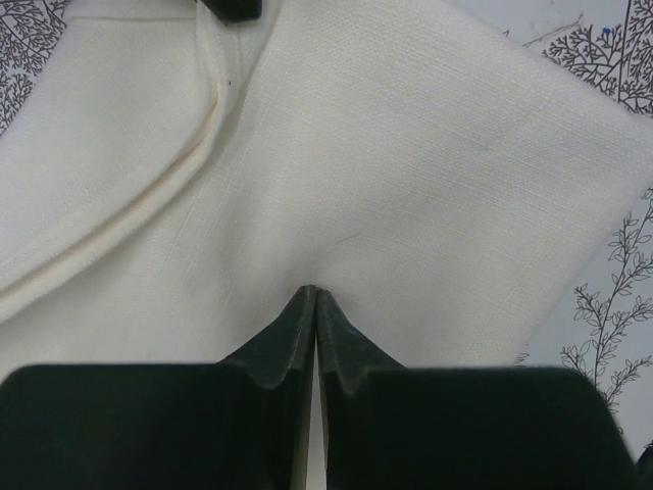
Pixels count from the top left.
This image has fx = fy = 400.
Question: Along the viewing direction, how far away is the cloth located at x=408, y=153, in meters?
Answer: 0.133 meters

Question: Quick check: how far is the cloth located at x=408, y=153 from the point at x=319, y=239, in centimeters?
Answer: 4.2 centimeters

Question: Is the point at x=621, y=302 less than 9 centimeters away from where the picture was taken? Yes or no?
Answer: no

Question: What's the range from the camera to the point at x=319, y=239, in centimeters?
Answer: 14.2 centimeters

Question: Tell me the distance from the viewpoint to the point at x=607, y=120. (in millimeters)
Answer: 129 millimeters

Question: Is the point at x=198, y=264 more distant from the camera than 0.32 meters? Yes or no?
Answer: no

